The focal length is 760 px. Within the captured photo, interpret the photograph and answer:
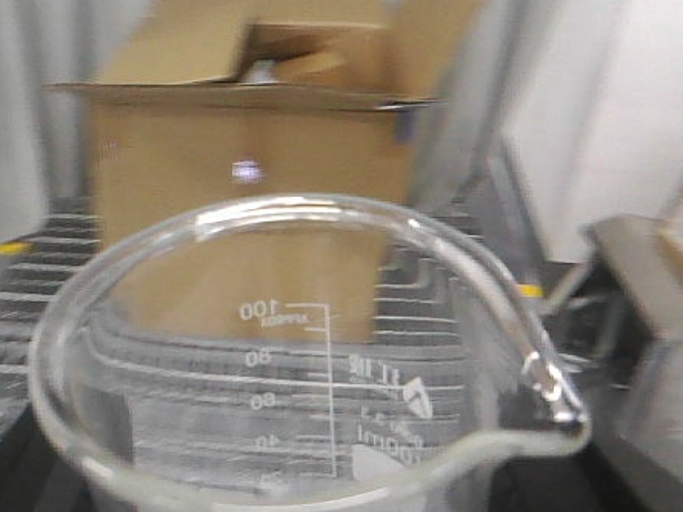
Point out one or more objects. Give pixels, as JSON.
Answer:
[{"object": "small cylindrical beaker", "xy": [300, 365]}]

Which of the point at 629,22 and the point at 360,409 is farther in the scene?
the point at 629,22

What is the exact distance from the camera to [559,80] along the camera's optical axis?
1.703 meters

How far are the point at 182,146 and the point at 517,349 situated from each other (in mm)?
1071

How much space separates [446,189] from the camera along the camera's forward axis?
5.972ft

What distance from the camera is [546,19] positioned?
1.635m

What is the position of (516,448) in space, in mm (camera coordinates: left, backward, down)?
(-21, -94, 23)

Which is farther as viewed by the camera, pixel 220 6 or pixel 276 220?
pixel 220 6

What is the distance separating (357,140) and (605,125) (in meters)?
0.725

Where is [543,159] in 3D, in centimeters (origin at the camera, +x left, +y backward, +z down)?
(-46.9, -179.7, -22.7)

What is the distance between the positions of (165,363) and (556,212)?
176.4cm

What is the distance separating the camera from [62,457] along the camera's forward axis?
0.088 meters

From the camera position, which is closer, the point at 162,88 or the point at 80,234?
the point at 162,88

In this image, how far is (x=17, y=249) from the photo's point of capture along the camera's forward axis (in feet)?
6.127

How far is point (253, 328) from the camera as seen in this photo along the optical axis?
0.123 m

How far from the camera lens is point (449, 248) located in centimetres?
12.0

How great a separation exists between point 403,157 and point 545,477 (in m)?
1.095

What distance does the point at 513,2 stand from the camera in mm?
1567
